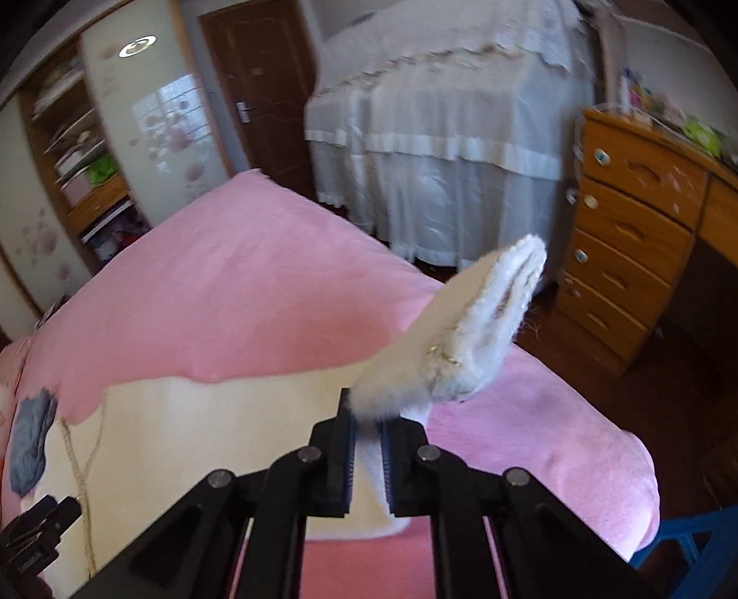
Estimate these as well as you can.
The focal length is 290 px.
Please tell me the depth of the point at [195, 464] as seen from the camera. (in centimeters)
24.4 centimeters.
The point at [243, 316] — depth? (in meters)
0.412 meters.
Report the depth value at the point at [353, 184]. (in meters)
1.313 meters.
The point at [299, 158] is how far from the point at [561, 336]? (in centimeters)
267.4 centimeters.
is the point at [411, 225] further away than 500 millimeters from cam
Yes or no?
Yes.
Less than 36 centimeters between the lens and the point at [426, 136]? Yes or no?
No.
